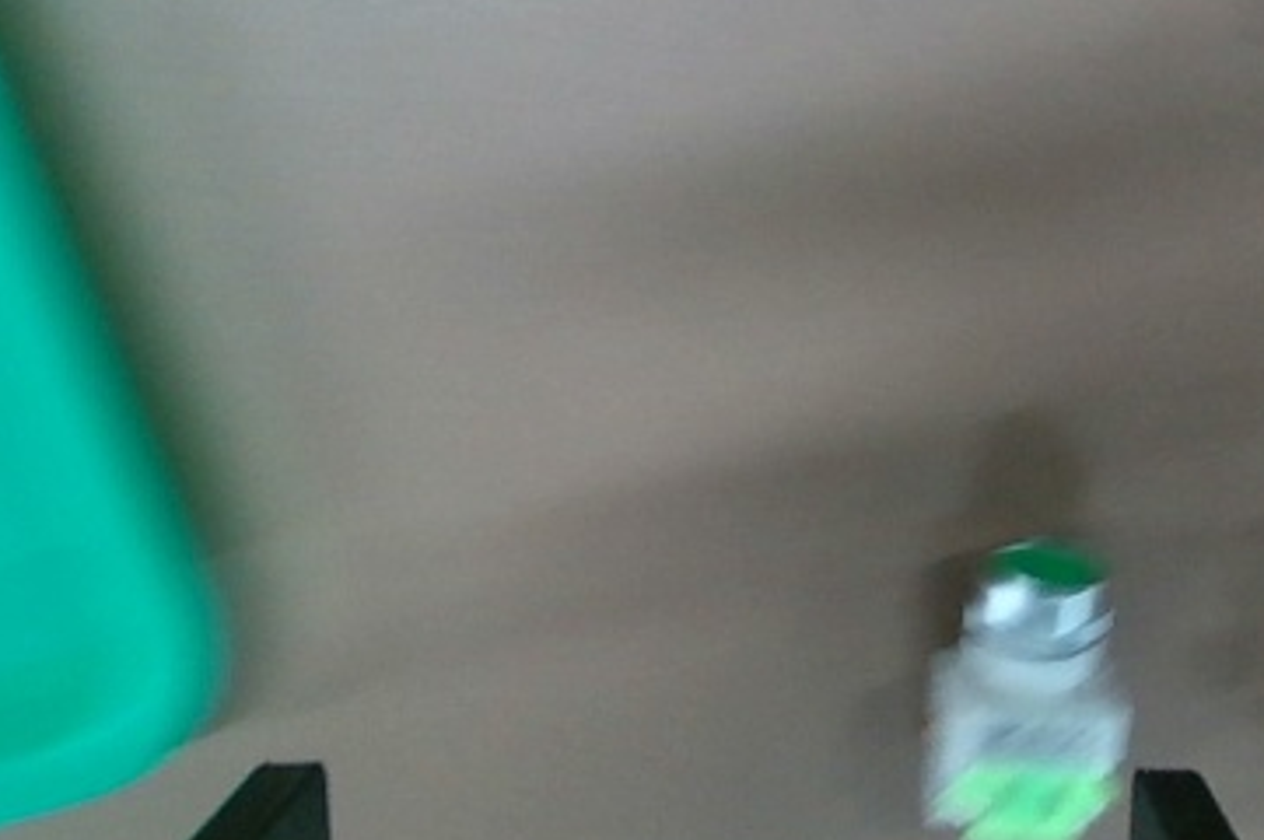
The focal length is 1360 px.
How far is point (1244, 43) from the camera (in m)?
0.29
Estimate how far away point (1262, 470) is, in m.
0.32
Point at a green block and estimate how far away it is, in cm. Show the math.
Position in the image: (1027, 708)
Edge pixels: (928, 691), (1127, 704)
Size in pixels = √((1127 − 928)² + (704 − 691)²) = 199 px
Real size ≈ 4.6 cm
Depth = focal length × real size / size in pixels = 1360 × 4.6 / 199 = 31.4 cm
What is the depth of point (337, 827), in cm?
32.6
